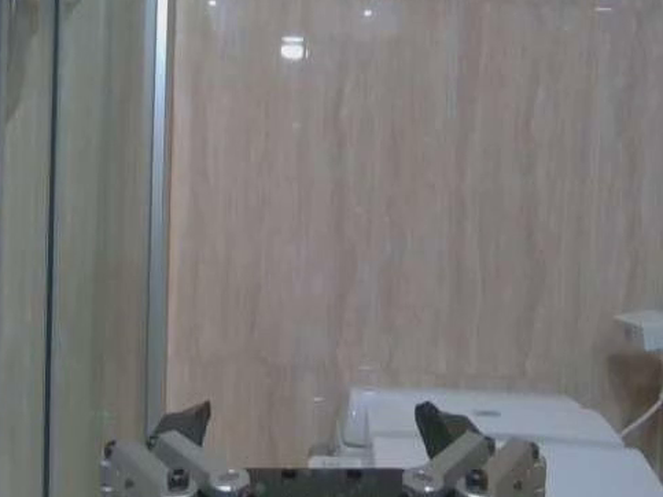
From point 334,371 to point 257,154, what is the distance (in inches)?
15.00

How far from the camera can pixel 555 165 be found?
3.223ft

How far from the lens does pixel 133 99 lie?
836 mm

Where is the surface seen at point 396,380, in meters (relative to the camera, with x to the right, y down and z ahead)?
(0.133, 0.211, 0.943)

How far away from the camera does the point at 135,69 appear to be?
0.859m

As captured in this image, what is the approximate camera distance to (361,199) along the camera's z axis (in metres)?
0.951

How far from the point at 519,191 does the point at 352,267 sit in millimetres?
377

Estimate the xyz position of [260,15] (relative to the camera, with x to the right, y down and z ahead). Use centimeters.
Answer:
(-15.6, -37.3, 95.2)

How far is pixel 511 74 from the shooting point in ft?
3.200

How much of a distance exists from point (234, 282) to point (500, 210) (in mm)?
579

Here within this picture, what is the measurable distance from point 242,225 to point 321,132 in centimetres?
22.5

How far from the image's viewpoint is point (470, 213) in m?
0.969

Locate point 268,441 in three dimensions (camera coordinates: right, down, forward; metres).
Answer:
(-0.134, 0.302, 0.902)

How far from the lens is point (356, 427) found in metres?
0.743

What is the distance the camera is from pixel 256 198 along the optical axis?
939mm

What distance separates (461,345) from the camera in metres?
0.959

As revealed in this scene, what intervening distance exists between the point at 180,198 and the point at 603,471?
82.2cm

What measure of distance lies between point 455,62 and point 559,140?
25.5 cm
